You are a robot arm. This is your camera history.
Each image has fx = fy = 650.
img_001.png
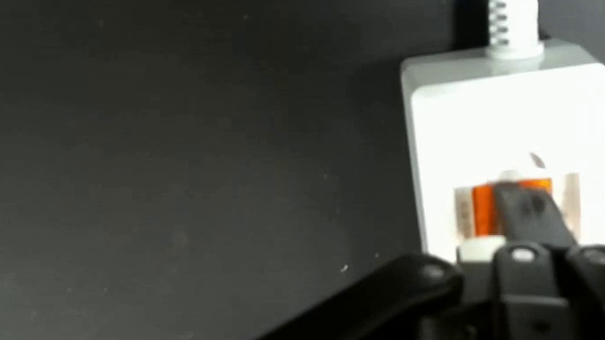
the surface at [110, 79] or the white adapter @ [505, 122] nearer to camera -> white adapter @ [505, 122]
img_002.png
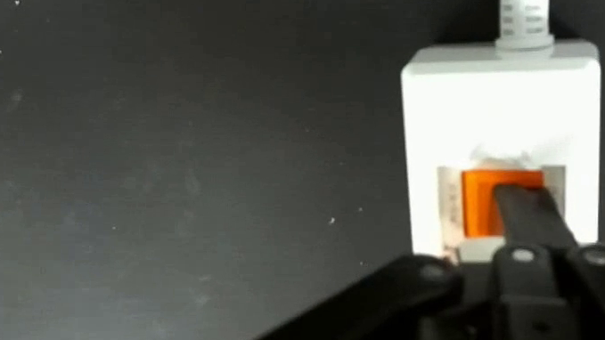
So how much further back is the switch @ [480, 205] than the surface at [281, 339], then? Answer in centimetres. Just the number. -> 6.5
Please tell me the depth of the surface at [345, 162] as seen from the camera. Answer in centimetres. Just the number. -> 21.8
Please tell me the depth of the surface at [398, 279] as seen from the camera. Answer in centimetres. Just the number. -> 11.6
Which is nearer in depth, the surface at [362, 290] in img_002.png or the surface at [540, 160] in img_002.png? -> surface at [362, 290] in img_002.png
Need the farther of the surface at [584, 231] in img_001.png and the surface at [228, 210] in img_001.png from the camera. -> surface at [228, 210] in img_001.png
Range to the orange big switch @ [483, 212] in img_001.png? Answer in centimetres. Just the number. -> 16.4
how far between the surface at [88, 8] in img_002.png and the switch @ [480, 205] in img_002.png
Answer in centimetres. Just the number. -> 15.1
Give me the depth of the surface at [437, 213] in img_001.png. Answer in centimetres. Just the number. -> 16.6
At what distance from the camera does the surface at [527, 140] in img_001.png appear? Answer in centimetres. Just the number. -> 15.8
